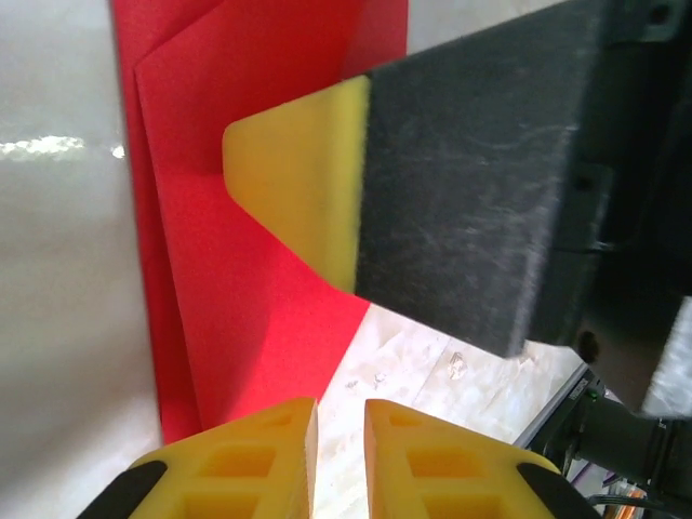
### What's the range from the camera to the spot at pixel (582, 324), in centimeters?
It's 8 centimeters away.

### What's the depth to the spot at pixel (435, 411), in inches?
That's 8 inches.

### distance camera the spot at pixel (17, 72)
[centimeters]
Looks like 7 centimeters.

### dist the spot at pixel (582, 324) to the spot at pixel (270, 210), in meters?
They're about 0.06 meters apart.

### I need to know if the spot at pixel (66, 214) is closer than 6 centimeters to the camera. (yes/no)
no

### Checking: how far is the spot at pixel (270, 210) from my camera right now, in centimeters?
It's 8 centimeters away.

